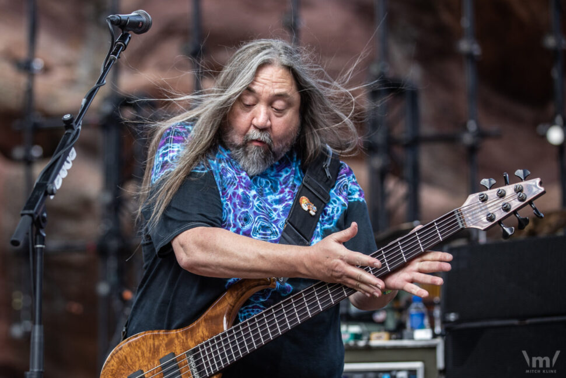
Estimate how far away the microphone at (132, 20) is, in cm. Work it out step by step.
Opposite edges: (109, 24), (151, 17)
Actual size across the line of sight: about 17.8 cm
Size in pixels = sqrt((151 - 109)^2 + (24 - 17)^2) = 43 px
Focal length: about 1310 px
Distance = focal length * actual size / size in pixels = 1310 * 17.8 / 43 = 542.3 cm
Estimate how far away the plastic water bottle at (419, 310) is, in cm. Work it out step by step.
Opposite edges: (414, 295), (418, 329)
Actual size across the line of sight: about 23.7 cm
Size in pixels = sqrt((418 - 414)^2 + (329 - 295)^2) = 34 px
Distance = focal length * actual size / size in pixels = 1310 * 23.7 / 34 = 913.1 cm
